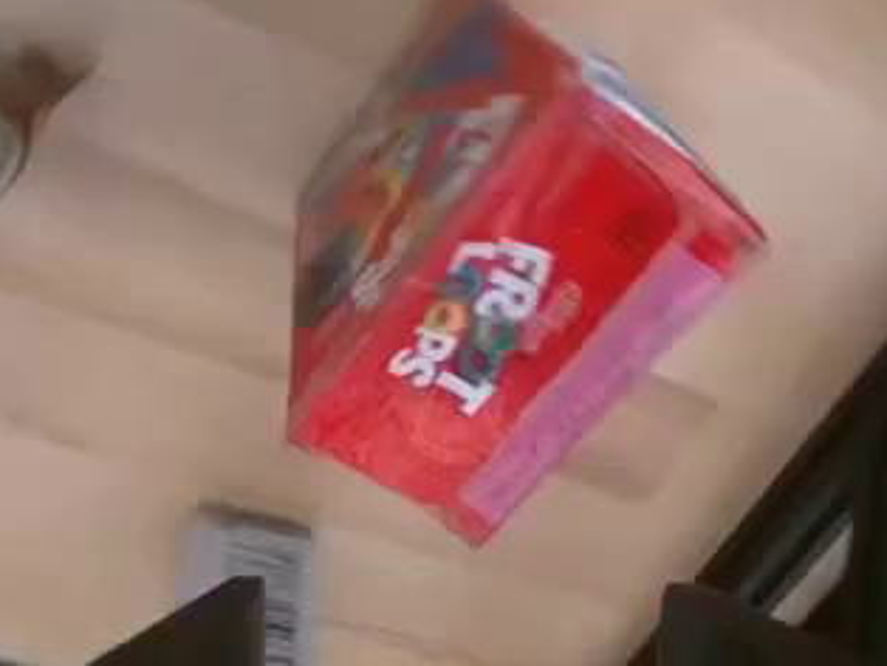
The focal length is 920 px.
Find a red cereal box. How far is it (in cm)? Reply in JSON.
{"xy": [504, 255], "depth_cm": 13.5}
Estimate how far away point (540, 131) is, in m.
0.13
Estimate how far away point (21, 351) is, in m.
0.27
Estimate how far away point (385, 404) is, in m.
0.15
